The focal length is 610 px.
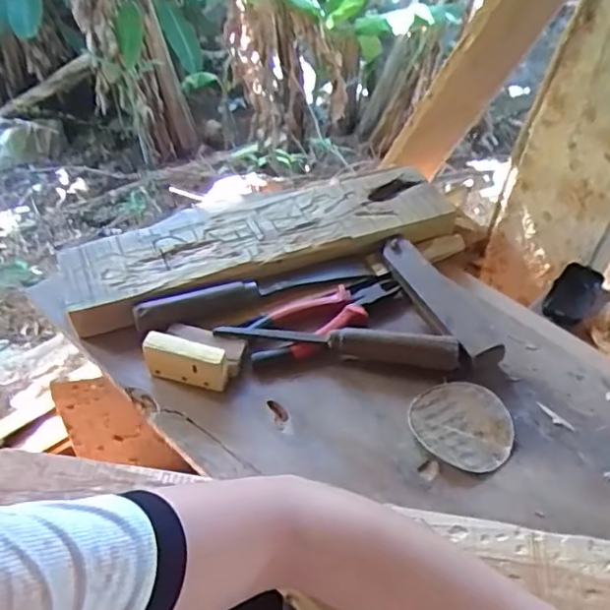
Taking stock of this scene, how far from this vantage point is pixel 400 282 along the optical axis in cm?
69.0

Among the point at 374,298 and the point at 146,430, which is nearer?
the point at 374,298

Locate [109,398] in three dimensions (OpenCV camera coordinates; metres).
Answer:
(-0.342, 0.164, 1.060)

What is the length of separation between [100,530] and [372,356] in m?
0.34

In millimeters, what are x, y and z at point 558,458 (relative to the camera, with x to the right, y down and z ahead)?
(226, 137, 541)

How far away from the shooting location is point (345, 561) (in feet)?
1.30

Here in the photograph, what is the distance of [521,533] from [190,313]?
1.220ft

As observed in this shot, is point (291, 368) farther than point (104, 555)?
Yes

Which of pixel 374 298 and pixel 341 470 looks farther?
pixel 374 298

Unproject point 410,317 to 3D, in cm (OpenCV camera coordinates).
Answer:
(11.7, 1.4, 67.2)

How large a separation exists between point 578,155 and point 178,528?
680 mm

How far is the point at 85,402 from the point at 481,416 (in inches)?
29.05

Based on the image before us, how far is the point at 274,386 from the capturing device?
0.60 metres

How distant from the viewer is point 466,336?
61.2 centimetres

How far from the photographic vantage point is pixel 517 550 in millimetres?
474

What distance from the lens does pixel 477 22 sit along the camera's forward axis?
0.85 m

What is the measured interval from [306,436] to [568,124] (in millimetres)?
534

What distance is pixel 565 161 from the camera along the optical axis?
2.628ft

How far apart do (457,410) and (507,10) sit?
59.4 centimetres

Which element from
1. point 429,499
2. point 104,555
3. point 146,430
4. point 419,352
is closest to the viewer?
point 104,555

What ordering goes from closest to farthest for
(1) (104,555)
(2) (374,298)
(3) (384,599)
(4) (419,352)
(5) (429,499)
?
(1) (104,555) → (3) (384,599) → (5) (429,499) → (4) (419,352) → (2) (374,298)

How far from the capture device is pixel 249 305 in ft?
2.16

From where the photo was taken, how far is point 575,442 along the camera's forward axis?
55.3 cm
